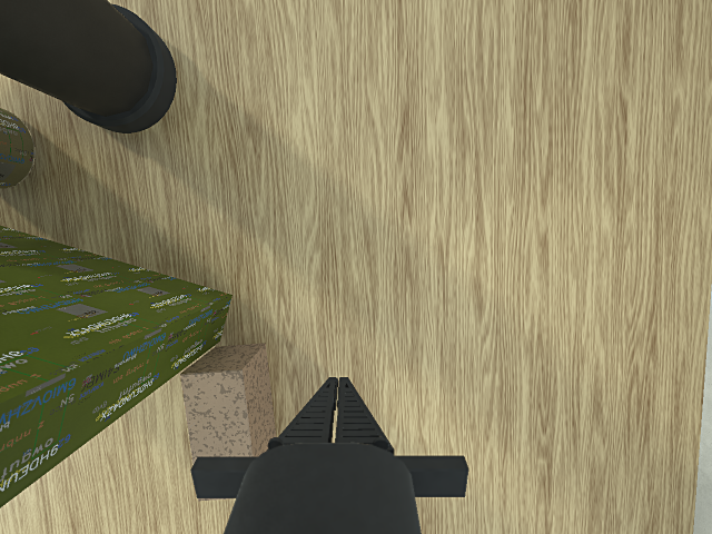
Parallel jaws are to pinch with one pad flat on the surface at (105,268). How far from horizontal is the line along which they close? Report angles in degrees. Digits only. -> 0
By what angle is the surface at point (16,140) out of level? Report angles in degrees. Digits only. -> 90
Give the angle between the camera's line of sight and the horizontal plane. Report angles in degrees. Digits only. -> 84
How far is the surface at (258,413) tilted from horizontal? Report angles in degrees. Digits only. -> 90
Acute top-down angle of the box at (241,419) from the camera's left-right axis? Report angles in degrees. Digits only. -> 85
